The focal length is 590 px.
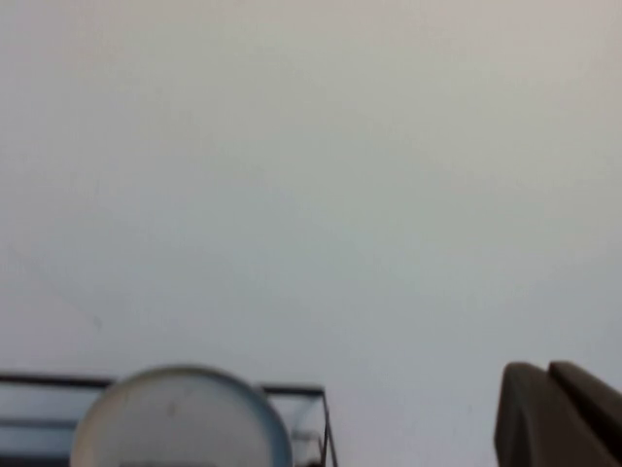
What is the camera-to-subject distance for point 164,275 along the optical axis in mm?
580

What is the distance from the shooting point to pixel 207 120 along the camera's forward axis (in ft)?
1.872

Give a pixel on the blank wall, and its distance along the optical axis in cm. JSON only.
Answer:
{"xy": [311, 175], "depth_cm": 59.4}

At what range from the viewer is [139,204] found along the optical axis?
567 mm

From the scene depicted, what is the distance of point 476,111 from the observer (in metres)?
0.619

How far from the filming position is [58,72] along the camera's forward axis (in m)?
0.544

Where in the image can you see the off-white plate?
[180,418]

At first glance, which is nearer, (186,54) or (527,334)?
(186,54)

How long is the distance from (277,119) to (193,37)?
0.357 feet

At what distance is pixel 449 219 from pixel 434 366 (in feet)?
0.531

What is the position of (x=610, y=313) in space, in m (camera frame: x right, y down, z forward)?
(0.349, 0.084, 0.672)

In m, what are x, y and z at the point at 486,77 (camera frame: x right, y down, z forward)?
(0.191, -0.170, 0.617)

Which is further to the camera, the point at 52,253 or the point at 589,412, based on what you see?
the point at 52,253

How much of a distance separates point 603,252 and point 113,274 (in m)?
0.526

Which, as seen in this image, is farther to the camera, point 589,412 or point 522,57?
point 522,57

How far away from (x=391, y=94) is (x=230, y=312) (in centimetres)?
27.6

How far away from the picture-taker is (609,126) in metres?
0.647

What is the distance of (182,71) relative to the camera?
563mm

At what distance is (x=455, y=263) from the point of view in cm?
63.3
